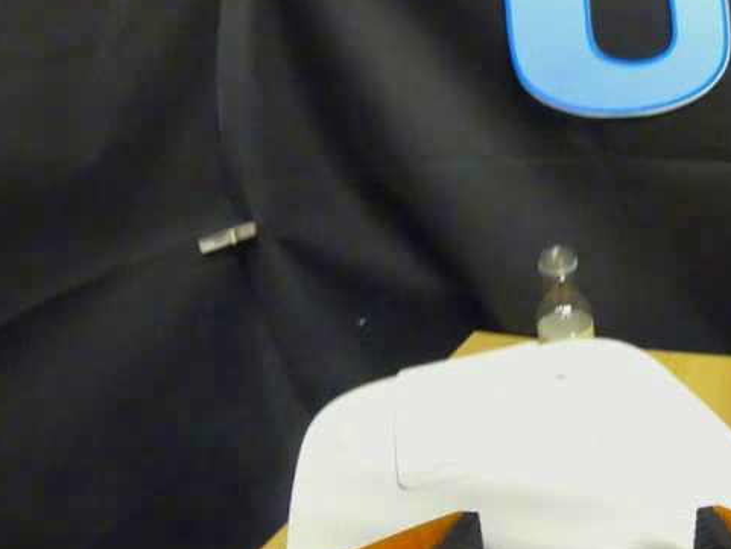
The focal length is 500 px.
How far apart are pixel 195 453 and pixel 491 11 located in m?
0.927

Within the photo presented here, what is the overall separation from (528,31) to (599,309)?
1.483ft

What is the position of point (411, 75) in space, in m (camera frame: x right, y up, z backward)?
(0.041, 0.322, -0.654)

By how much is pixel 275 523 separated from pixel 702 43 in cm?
118.3

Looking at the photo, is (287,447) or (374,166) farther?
(287,447)

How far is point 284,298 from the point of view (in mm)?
913

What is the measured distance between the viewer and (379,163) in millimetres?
730

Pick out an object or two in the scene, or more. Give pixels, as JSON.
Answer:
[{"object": "lidded rice cooker", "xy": [549, 456]}]

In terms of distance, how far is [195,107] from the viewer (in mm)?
796

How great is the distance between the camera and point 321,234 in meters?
0.843

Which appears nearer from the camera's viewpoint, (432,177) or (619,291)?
(619,291)

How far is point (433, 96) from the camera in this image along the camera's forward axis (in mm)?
647

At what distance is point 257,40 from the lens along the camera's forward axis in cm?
77.7

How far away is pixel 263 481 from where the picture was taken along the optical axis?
0.904m

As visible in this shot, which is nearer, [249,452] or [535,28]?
[535,28]

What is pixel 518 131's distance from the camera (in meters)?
0.597

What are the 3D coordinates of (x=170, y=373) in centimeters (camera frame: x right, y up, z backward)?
(-35.9, -17.8, -80.0)

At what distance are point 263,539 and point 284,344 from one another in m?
0.467
